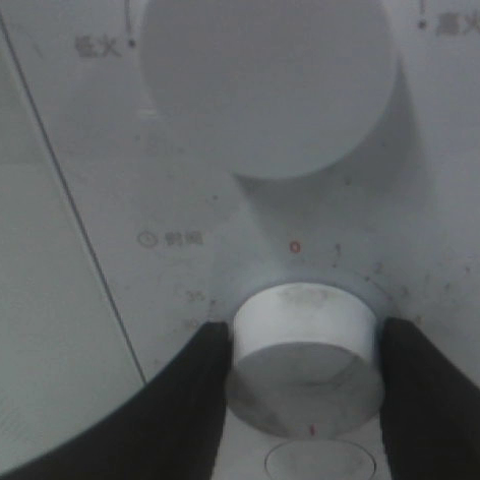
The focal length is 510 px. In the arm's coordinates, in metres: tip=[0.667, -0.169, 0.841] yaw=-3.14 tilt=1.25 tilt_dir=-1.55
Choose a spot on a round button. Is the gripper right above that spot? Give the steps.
Round button: at (273, 86)
Going straight down, the gripper lands at: (303, 356)
Gap right in the image ~ -0.001 m
Gap up in the image ~ -0.004 m
Image right, in the arm's axes = (cos(yaw), sin(yaw)) = (cos(-3.14), sin(-3.14)) = (-1.000, -0.002)
Image up, in the arm's axes = (-sin(yaw), cos(yaw)) = (0.002, -1.000)
Move = gap right * image right + gap up * image up = -0.001 * (-1.000, -0.002) + (-0.004) * (0.002, -1.000) = (0.001, 0.004) m
Target = tip + move = (0.667, -0.169) + (0.001, 0.004) = (0.668, -0.165) m
Distance to move = sqrt(0.001**2 + 0.004**2) = 0.004 m
Lined up (within 0.02 m)? 0.004 < 0.02, so yes
